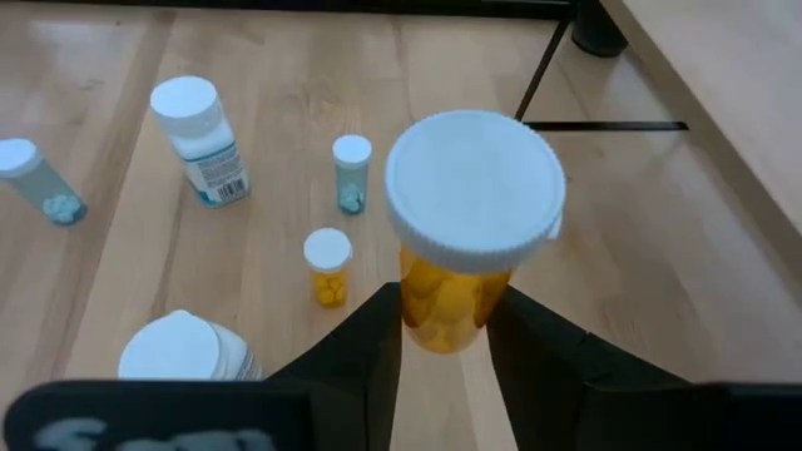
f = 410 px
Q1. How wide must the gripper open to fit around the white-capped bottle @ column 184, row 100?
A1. The estimated width of the white-capped bottle @ column 184, row 100 is 0.037 meters.

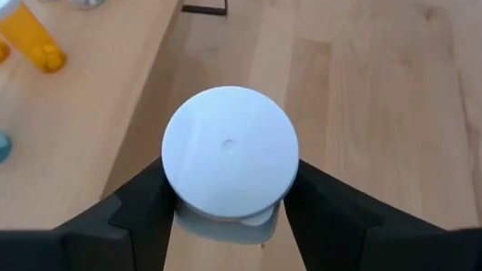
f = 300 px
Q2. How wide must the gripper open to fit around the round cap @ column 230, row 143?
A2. The estimated width of the round cap @ column 230, row 143 is 0.038 meters.

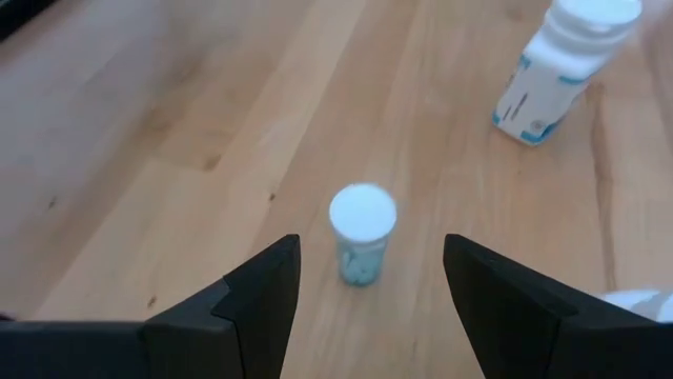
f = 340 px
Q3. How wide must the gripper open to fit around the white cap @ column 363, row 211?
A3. The estimated width of the white cap @ column 363, row 211 is 0.026 meters.

